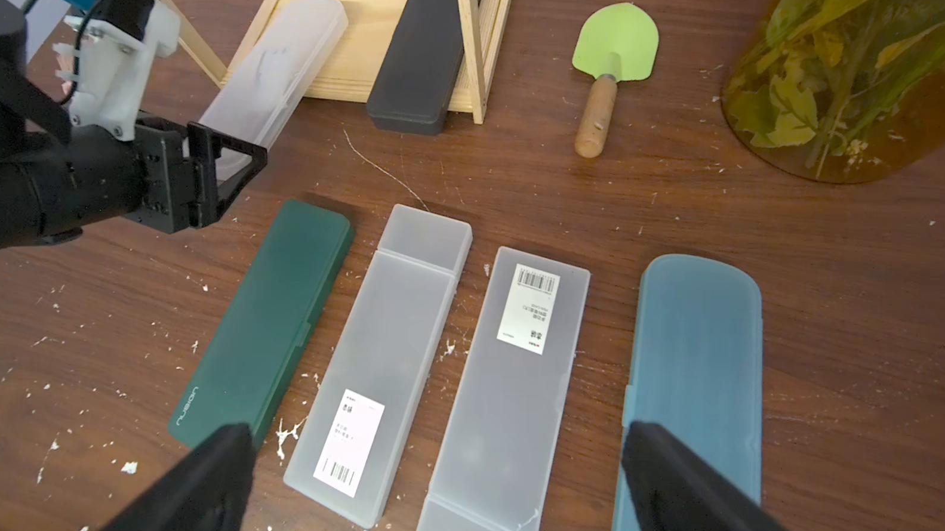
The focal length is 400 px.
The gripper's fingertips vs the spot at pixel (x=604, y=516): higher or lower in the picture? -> Higher
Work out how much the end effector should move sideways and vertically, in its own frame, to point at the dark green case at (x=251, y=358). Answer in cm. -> Left 14.2 centimetres; down 15.3 centimetres
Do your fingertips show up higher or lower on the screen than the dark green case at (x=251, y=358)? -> Lower
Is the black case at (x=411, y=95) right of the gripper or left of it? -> Left
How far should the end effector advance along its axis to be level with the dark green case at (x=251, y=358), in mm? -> Approximately 182 millimetres
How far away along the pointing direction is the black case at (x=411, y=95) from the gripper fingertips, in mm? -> Approximately 321 millimetres
